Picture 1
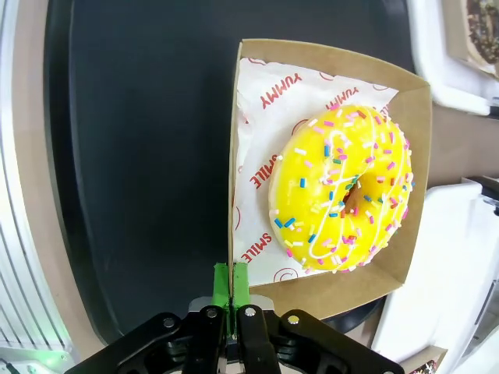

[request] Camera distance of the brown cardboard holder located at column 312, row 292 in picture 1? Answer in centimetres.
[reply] 16.7 centimetres
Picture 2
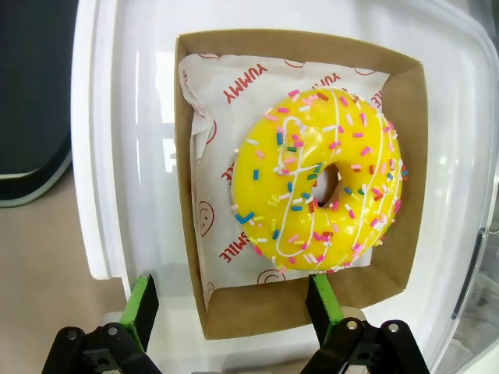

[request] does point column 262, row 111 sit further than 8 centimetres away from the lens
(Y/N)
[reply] Y
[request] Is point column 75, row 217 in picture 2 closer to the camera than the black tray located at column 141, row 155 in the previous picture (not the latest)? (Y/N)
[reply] Y
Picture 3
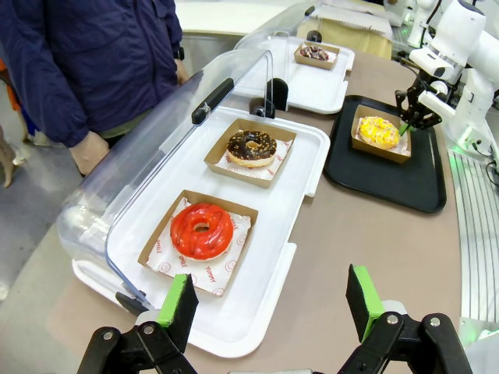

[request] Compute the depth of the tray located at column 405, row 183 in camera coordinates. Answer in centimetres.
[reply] 50.6 centimetres
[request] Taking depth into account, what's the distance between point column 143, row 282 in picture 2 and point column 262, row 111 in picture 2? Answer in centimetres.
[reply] 10.8 centimetres
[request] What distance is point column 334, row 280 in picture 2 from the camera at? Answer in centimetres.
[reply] 16.9 centimetres
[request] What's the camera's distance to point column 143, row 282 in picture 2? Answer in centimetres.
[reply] 13.3 centimetres
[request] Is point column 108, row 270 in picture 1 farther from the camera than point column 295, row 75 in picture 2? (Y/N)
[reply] Y
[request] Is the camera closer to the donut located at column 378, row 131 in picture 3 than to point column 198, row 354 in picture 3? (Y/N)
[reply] N
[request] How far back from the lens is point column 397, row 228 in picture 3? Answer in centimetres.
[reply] 43.7 centimetres
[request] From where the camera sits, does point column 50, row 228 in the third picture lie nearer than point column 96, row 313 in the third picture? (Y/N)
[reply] N
